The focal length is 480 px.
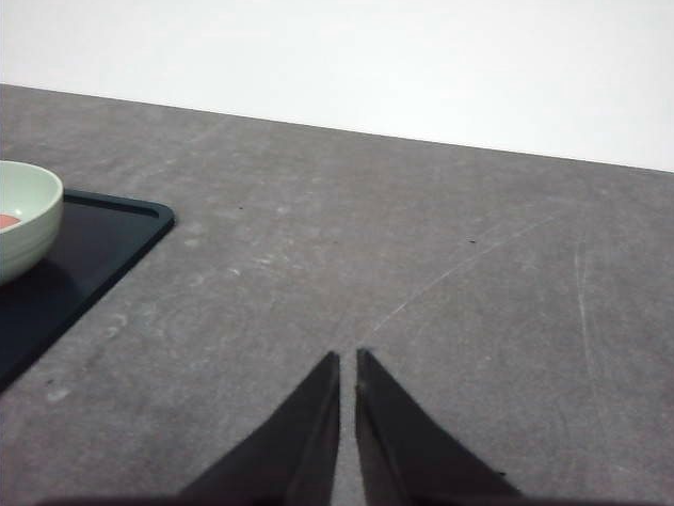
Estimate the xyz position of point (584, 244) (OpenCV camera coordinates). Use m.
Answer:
(0.242, -0.008, 0.467)

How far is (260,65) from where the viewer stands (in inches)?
27.04

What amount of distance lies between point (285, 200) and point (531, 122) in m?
0.388

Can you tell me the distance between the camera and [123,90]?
0.736 meters

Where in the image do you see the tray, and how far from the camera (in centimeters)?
(98, 247), 38.7 centimeters

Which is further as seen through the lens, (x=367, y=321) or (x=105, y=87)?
(x=105, y=87)

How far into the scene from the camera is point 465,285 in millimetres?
391

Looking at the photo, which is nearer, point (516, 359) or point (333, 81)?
point (516, 359)

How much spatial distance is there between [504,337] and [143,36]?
2.108 ft

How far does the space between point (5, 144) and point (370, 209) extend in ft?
1.379

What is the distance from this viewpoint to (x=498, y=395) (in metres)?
0.292

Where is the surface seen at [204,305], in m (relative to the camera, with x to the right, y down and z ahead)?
(-0.093, 0.037, 0.341)

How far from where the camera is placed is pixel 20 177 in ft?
1.207

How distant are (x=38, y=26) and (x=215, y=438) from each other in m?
0.723

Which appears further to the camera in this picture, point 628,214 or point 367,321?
point 628,214

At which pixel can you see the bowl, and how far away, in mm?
[23,222], 299 mm

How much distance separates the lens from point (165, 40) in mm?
690

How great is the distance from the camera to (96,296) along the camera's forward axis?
336 millimetres

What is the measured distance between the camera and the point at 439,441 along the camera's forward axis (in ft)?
0.264
